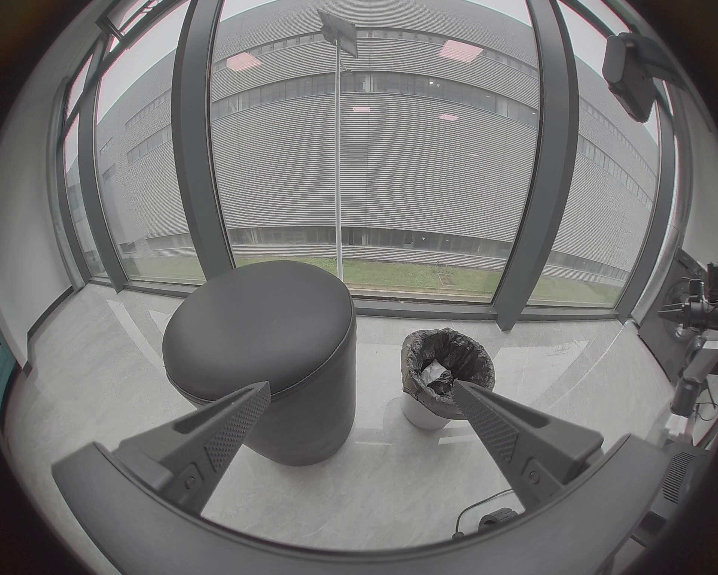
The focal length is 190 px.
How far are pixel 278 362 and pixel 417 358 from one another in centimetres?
36.4

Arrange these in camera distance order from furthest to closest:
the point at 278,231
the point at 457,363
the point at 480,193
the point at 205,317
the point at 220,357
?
the point at 278,231
the point at 480,193
the point at 457,363
the point at 205,317
the point at 220,357

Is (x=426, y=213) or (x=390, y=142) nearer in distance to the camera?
(x=390, y=142)

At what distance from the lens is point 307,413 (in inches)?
8.60

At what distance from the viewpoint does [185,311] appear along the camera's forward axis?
0.242 metres

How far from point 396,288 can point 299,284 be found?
2.217 feet

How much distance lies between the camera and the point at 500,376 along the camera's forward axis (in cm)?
62.7

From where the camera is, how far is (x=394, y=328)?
860 millimetres

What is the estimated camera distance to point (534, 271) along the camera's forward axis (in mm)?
641

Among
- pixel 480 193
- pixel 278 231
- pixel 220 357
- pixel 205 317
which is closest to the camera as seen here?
pixel 220 357

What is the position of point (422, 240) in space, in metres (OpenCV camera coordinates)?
(0.269, -0.206, 0.791)

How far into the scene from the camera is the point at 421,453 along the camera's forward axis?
43.5 centimetres

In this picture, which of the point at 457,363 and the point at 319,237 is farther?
the point at 319,237

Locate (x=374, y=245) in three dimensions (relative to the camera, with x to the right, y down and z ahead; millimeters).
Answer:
(67, -186, 822)

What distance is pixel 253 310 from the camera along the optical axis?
0.839 ft

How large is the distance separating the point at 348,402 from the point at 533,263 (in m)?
0.853

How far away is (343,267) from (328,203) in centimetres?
29.0

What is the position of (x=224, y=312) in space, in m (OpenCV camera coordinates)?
(-0.196, 0.035, 0.249)

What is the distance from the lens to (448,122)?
534 mm

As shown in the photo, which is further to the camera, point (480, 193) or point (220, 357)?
point (480, 193)

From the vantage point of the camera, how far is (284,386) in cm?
18.0

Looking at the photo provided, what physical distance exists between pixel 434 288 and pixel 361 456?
75.6cm

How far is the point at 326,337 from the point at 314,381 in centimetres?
5.5
